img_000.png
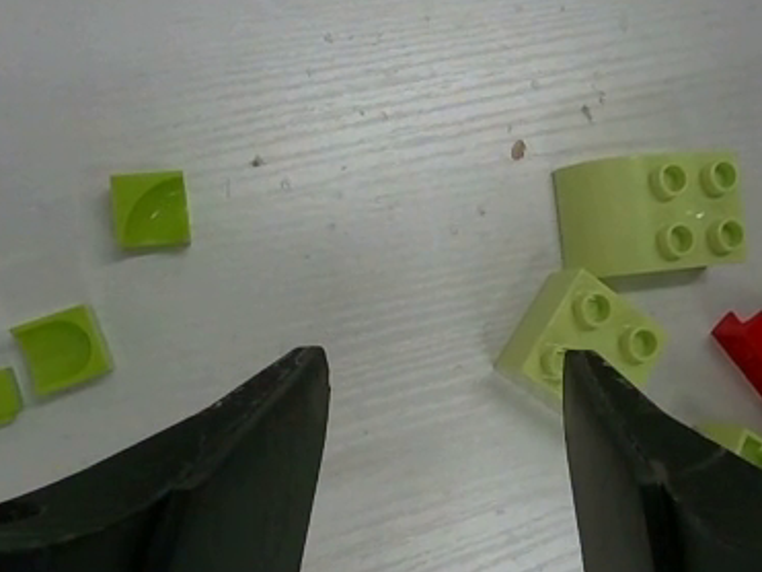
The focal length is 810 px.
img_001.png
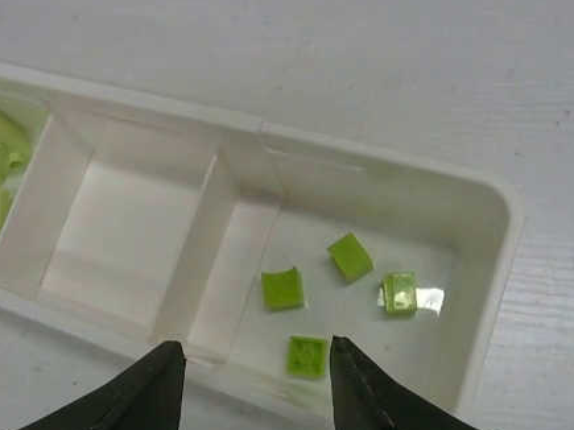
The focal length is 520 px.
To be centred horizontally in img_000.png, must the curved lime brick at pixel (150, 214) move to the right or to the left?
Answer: right
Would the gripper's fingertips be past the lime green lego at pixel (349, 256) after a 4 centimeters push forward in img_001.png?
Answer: No.
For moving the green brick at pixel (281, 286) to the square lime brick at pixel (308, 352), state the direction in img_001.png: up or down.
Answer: down
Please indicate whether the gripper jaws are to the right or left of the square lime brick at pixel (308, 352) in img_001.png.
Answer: left
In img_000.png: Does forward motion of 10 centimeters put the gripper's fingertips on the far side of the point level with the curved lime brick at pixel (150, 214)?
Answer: Yes.
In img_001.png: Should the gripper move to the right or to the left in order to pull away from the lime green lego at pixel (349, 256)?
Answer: left
